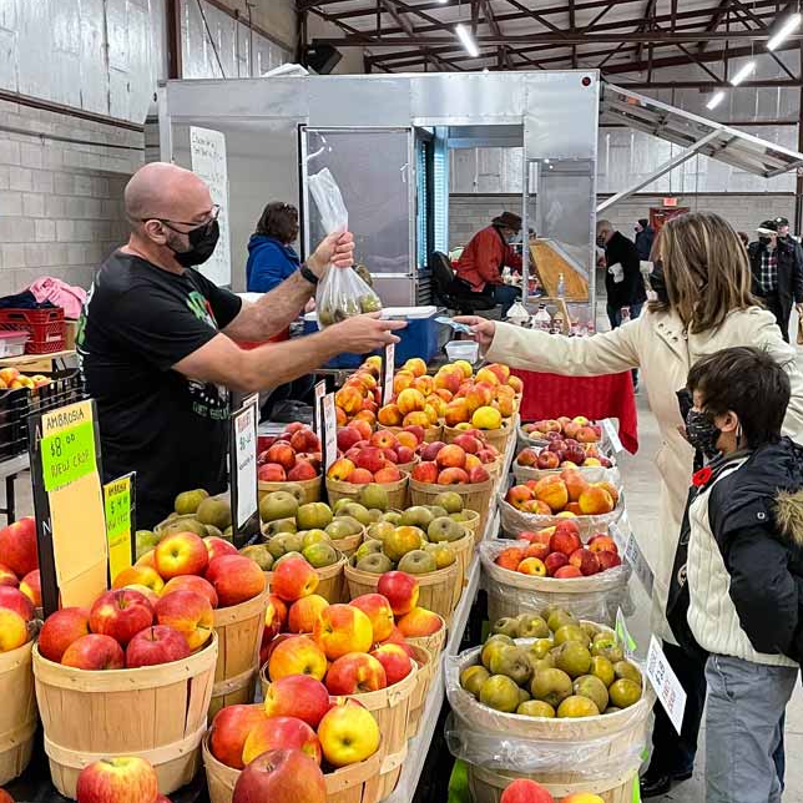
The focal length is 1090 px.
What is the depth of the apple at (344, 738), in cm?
149.0
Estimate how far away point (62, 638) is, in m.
1.409
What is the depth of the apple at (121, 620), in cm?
144.7
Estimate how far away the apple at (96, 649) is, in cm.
136.7
